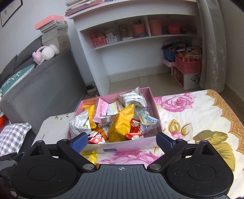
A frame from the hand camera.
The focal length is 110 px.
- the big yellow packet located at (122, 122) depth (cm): 27
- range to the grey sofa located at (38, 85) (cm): 51
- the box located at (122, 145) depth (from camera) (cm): 24
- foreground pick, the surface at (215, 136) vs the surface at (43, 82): surface at (215, 136)
